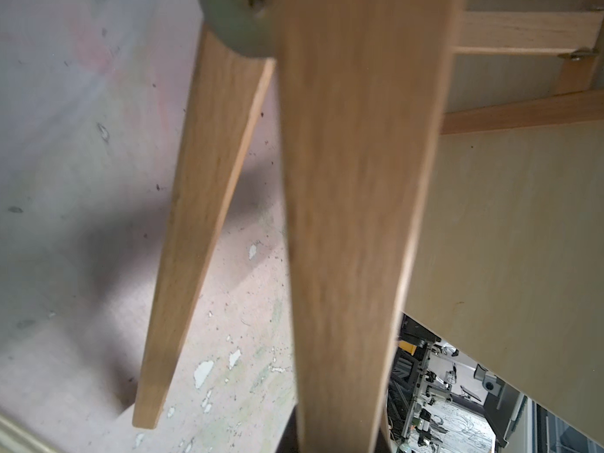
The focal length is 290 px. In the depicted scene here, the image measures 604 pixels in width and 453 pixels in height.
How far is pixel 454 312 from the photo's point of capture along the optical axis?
29.7 centimetres

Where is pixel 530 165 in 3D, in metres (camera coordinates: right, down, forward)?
(0.182, -0.045, 0.216)

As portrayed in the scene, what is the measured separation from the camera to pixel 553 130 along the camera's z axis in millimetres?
199

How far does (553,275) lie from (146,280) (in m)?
0.30

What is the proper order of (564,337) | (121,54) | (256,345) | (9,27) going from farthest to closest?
(256,345) > (564,337) > (121,54) > (9,27)

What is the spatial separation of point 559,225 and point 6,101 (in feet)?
1.06

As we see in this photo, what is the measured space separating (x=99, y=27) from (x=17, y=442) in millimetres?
181

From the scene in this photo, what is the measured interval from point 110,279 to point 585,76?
0.31 meters

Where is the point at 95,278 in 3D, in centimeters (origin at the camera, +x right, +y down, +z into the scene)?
(-10.6, 2.6, 16.3)

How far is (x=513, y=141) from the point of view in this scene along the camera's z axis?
0.734ft

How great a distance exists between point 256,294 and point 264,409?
0.15m

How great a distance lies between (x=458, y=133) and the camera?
26.4 cm

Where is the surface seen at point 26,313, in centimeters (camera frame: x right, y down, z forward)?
(-12.2, 3.6, 14.2)

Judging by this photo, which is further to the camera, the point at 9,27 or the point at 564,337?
the point at 564,337

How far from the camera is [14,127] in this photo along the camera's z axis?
0.13 meters

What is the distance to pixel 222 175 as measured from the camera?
0.10m

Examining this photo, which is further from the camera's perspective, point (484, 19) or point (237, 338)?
point (237, 338)

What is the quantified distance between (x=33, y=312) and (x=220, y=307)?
0.382 feet

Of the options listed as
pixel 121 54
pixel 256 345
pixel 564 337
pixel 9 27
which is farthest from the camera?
pixel 256 345

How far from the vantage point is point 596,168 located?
0.18 m

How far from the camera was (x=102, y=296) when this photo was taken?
0.548 ft

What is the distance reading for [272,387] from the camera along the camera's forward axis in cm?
34.1

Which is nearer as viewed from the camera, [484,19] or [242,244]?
[484,19]
